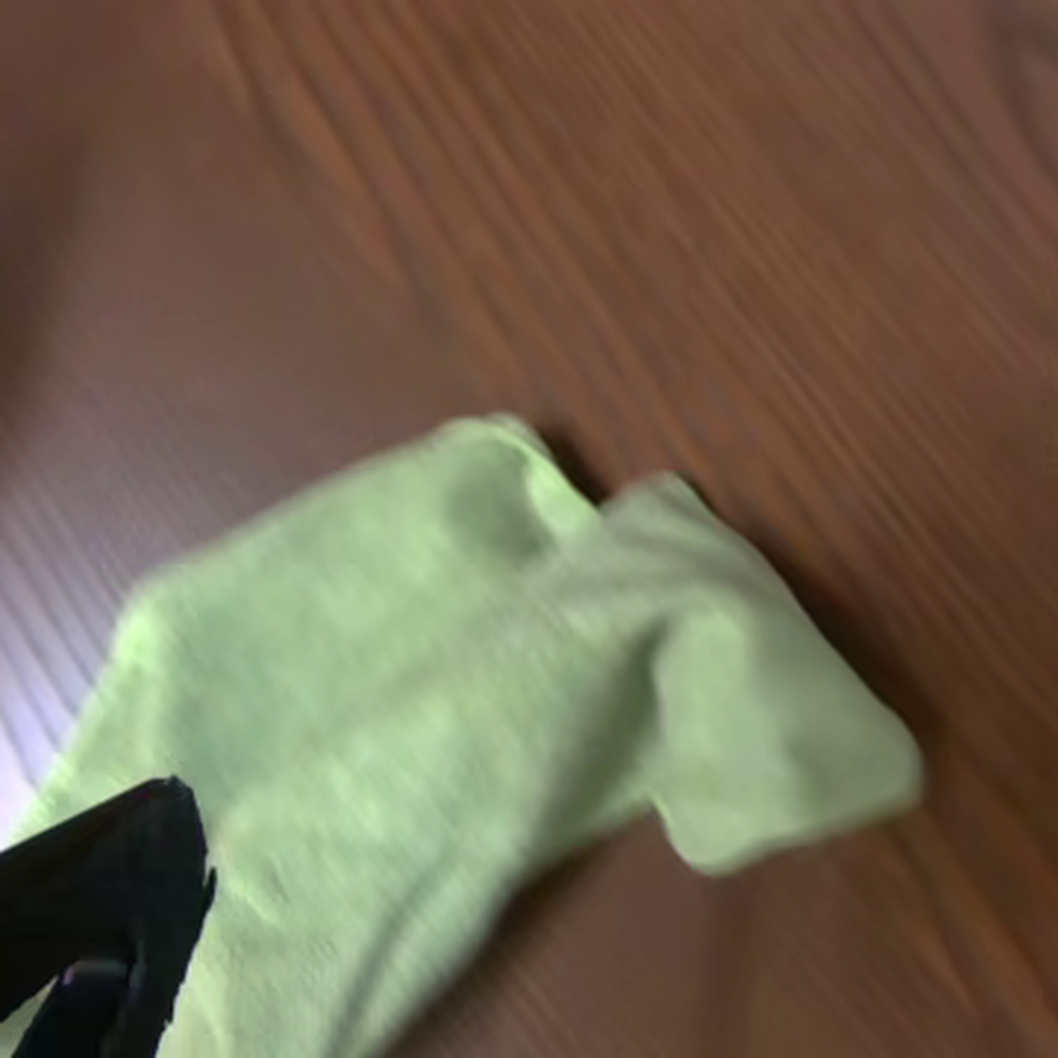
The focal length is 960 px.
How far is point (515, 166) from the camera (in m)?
0.33
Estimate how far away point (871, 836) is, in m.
0.30
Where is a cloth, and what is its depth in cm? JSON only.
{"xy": [436, 692], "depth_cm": 21.8}
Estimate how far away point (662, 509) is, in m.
0.27
